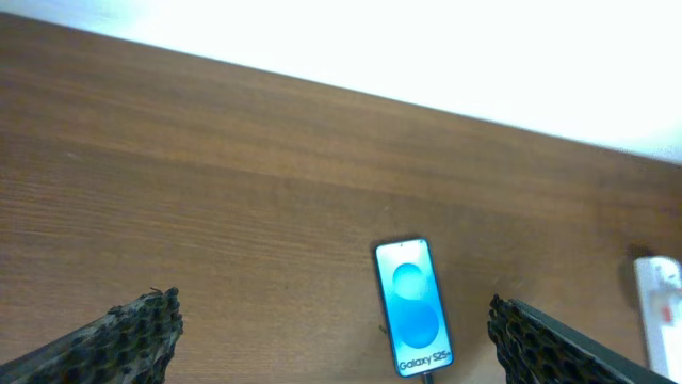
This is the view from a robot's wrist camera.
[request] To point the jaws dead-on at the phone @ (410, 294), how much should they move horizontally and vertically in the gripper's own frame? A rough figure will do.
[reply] right 9 cm, down 24 cm
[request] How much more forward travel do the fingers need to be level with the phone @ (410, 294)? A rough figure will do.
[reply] 26 cm
